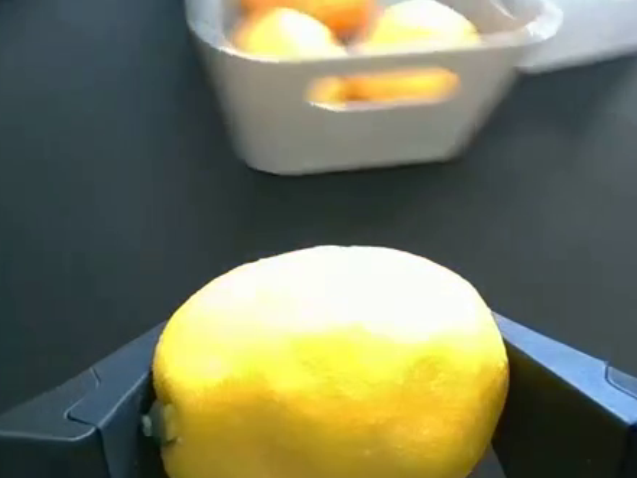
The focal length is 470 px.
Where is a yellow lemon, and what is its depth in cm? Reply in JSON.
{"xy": [331, 380], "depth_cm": 6.4}
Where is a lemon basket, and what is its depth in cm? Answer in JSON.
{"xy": [374, 97], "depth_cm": 21.1}
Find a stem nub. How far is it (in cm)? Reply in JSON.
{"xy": [149, 422], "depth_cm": 7.1}
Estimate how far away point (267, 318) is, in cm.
6.9
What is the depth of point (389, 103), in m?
0.211
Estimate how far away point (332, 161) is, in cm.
23.9
